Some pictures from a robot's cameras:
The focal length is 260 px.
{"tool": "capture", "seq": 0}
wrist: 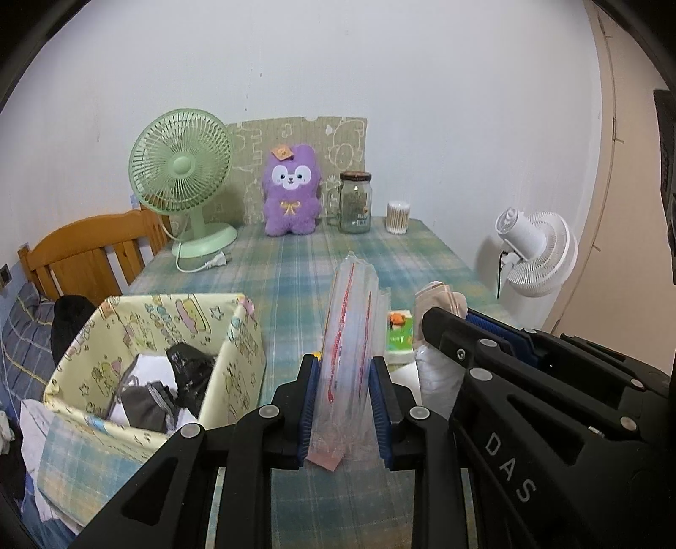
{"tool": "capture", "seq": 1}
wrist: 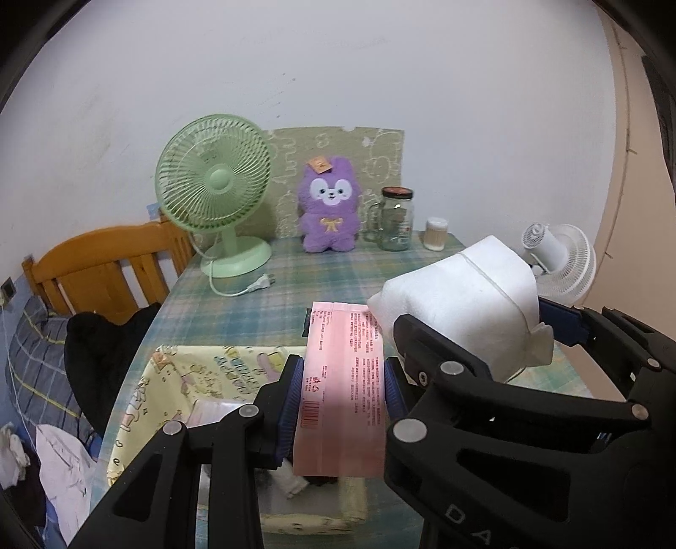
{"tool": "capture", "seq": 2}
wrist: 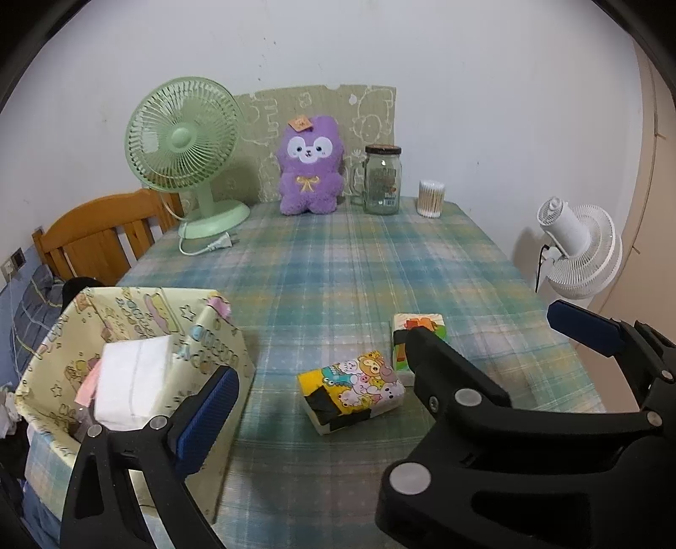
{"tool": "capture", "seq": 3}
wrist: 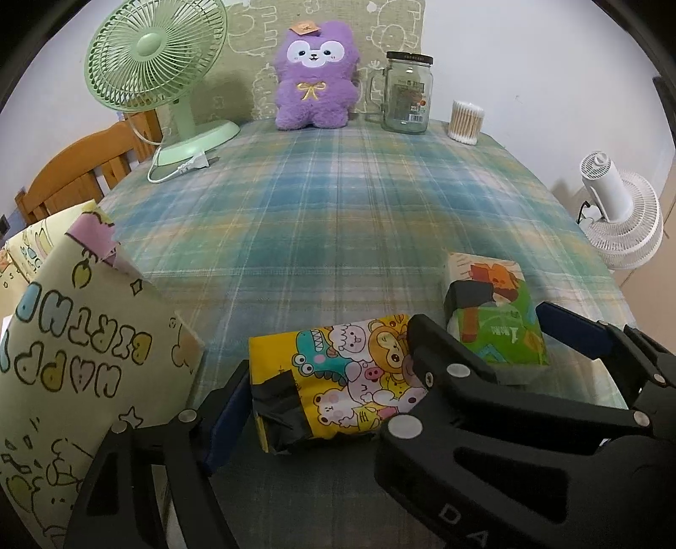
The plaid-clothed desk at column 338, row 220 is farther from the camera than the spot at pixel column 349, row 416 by 106 mm.
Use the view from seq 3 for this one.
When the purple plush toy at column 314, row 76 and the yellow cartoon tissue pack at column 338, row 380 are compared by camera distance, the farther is the purple plush toy.
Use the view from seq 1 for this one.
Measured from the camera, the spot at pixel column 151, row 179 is 489 mm away.
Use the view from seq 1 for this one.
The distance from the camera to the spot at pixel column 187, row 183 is 342 mm.
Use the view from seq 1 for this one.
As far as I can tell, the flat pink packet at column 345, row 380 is 111 mm from the camera.
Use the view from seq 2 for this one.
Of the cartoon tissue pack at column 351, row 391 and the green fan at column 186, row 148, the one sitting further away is the green fan.
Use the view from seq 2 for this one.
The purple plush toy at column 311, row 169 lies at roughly 464 mm from the camera.
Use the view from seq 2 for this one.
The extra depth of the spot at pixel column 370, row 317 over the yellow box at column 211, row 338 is 134 mm.
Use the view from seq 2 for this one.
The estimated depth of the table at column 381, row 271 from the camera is 354 mm.
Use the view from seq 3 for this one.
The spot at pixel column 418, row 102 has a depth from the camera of 303 mm.
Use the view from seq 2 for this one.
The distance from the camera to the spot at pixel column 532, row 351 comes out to 230 mm.
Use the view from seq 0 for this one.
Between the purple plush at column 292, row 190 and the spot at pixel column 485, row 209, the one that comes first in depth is the purple plush at column 292, row 190.
